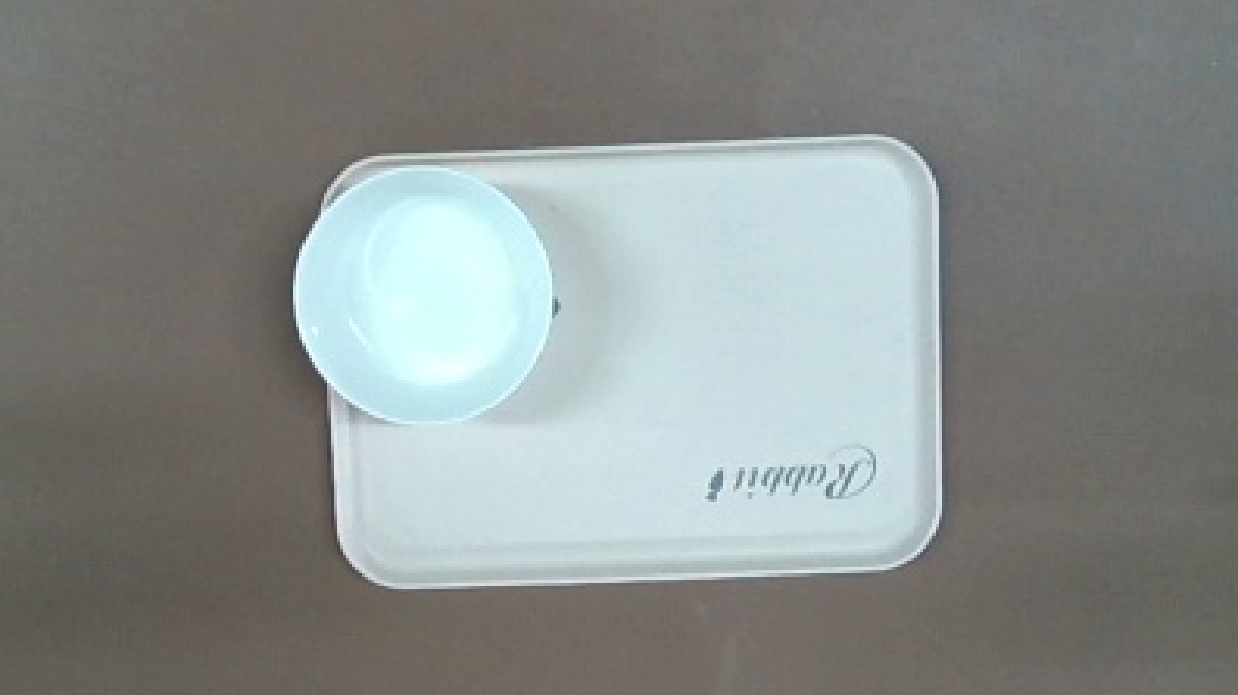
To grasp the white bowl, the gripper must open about 4.7 inches.
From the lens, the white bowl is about 23.2 inches away.
